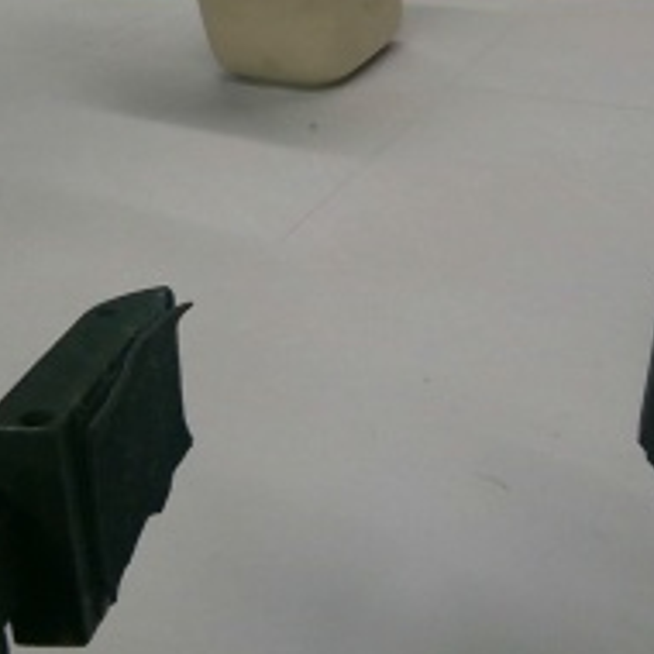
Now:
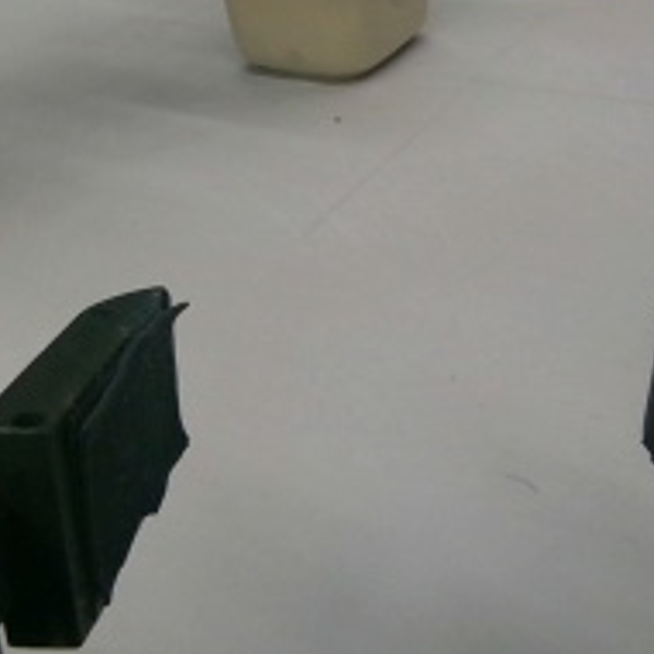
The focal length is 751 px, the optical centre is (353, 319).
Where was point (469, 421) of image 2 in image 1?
[445, 422]
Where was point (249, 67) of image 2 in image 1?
[225, 75]
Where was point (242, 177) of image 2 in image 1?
[219, 184]
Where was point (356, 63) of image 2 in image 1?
[331, 70]
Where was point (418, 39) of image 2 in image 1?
[393, 46]
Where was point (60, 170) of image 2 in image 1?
[36, 180]
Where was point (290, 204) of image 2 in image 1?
[267, 211]
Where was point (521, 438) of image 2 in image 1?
[496, 438]
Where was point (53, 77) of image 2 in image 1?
[30, 87]
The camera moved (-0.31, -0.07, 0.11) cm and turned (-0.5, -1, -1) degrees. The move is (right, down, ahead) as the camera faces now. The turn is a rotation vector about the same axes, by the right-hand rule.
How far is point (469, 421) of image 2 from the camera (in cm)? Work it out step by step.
In image 1: (445, 422)
Lens distortion: small
Corrected for the turn = (445, 422) rotated by (0.5, 1, 1) degrees = (456, 417)
Parallax in x = 456 - 469 = -13 px
Pixels from centre = 456 - 353 = 103 px
Depth = (focal length · move right - pixels from centre · move ahead) / parallax = (751 · (-0.31) - 103 · 0.11) / (-13) = (-232.81 - 11.33) / (-13) = -244.14 / (-13) = 18.8 cm
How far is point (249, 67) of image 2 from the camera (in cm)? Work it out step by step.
In image 1: (225, 75)
Lens distortion: small
Corrected for the turn = (225, 75) rotated by (0.5, 1, 1) degrees = (242, 66)
Parallax in x = 242 - 249 = -7 px, too small to triangulate
Depth by eye ≈ 37.5 cm
